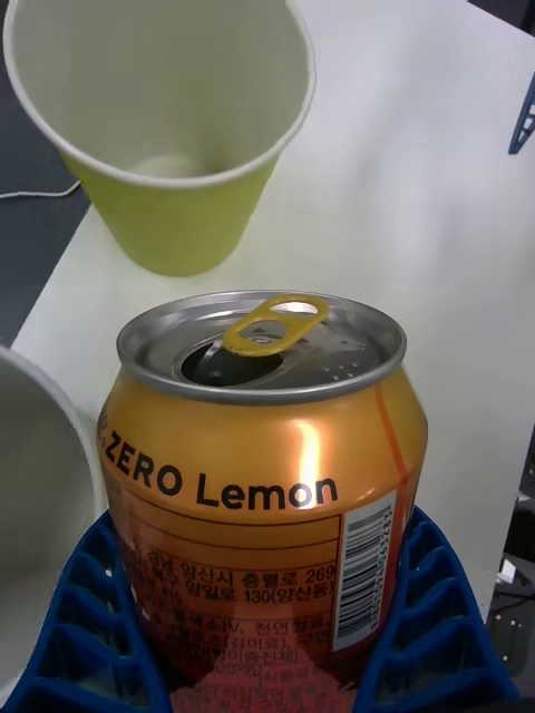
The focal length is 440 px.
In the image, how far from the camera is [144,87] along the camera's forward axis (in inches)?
16.63

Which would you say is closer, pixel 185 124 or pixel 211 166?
pixel 185 124

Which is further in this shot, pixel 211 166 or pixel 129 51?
pixel 211 166

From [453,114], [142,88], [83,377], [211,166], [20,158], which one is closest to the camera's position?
[142,88]

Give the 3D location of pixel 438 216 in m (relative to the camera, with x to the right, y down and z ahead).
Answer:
(0.237, -0.195, 0.599)

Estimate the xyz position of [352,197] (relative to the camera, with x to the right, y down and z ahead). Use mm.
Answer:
(116, -214, 580)

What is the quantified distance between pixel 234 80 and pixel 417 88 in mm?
373

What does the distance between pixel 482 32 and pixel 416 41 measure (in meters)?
0.121

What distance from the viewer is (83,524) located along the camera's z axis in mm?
421

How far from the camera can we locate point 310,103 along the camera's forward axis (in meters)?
0.312

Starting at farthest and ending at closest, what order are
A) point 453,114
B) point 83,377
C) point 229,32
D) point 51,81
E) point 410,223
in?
1. point 453,114
2. point 410,223
3. point 83,377
4. point 229,32
5. point 51,81

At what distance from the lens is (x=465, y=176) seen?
0.621 metres

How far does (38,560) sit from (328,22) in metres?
0.784

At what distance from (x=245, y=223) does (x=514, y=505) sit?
0.465m

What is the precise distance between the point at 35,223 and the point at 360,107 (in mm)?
1025

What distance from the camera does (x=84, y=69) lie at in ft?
1.193

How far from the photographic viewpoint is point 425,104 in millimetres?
636

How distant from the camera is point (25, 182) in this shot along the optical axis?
1.277 m

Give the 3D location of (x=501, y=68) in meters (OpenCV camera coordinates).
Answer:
(0.367, -0.453, 0.677)

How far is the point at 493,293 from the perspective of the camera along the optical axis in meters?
0.589

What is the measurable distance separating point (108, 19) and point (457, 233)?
0.474 meters

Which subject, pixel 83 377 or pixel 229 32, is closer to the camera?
pixel 229 32

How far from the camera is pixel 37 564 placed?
1.346 feet
